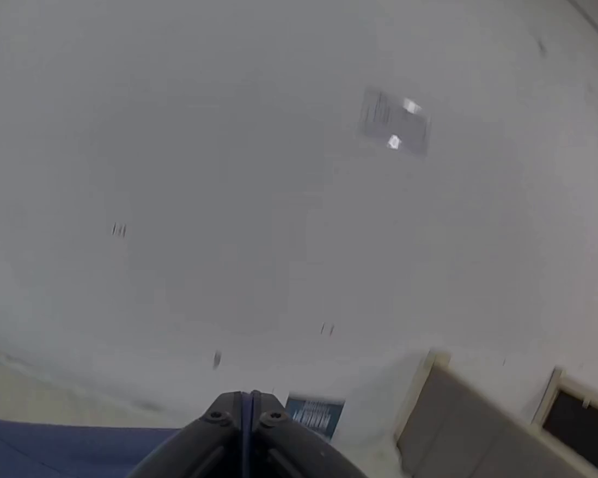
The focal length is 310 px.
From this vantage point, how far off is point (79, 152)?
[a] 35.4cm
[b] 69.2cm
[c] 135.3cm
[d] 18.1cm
[b] 69.2cm
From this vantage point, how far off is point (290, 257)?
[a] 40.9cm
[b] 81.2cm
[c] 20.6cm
[b] 81.2cm
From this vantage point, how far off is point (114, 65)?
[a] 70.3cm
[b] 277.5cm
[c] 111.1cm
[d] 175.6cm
[a] 70.3cm
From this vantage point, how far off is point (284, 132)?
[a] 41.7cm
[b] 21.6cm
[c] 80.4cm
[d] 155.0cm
[c] 80.4cm
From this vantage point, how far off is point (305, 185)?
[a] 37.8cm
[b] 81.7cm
[b] 81.7cm
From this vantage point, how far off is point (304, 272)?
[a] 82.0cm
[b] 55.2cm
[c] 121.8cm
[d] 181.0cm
[a] 82.0cm
